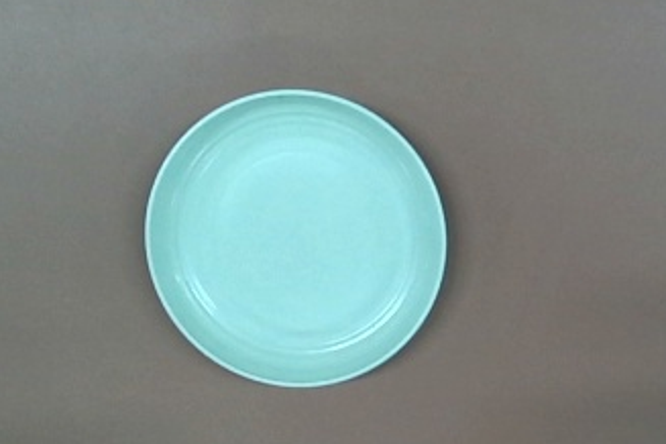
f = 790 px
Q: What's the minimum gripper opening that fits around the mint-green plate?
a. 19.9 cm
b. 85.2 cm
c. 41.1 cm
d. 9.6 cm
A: a
